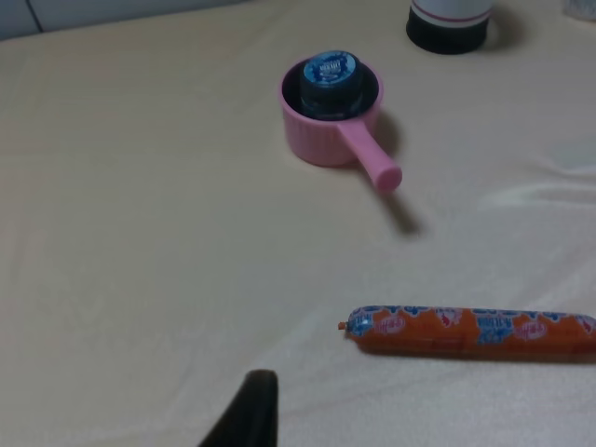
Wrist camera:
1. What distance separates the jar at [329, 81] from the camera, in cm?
About 42.3 centimetres.
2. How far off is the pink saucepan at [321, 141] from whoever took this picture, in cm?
That's 45.6 centimetres.
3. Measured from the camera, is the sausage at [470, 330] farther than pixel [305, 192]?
nope
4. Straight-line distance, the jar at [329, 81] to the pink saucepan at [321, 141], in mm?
Looks like 52 millimetres.
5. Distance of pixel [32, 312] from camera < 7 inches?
nope
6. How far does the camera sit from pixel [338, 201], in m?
Close to 0.464 metres.
